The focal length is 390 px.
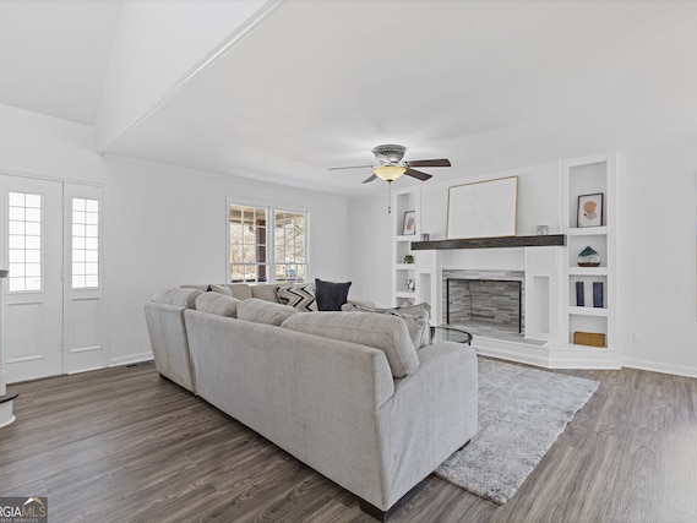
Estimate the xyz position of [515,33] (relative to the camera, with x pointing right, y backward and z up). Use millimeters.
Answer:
(963, -2222, 1314)

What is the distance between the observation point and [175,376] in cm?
376

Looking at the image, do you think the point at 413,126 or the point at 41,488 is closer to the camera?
the point at 41,488

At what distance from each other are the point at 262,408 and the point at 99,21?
151 inches

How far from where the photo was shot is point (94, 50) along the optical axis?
3951 millimetres

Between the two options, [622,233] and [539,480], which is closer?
[539,480]

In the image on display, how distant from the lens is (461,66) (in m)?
2.59

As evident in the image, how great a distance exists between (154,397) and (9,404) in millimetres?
1008

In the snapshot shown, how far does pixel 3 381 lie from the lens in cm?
321

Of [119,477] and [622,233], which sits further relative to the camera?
[622,233]

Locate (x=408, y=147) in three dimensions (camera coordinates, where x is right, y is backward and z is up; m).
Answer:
(0.67, -4.30, 1.26)

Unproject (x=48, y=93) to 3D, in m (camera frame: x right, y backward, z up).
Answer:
(-3.05, -4.09, 1.71)

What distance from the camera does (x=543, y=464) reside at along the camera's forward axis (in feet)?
7.73

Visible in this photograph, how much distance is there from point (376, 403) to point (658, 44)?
2678 mm

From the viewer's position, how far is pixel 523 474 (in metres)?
2.24

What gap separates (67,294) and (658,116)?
6188 mm

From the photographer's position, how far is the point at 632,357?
4.49m

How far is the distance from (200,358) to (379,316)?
1872 mm

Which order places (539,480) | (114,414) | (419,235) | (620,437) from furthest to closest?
(419,235), (114,414), (620,437), (539,480)

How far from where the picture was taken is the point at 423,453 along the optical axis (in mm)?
2093

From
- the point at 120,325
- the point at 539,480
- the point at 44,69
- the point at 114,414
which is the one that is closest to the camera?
the point at 539,480

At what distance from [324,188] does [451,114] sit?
347 cm

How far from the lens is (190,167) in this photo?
5.27 meters
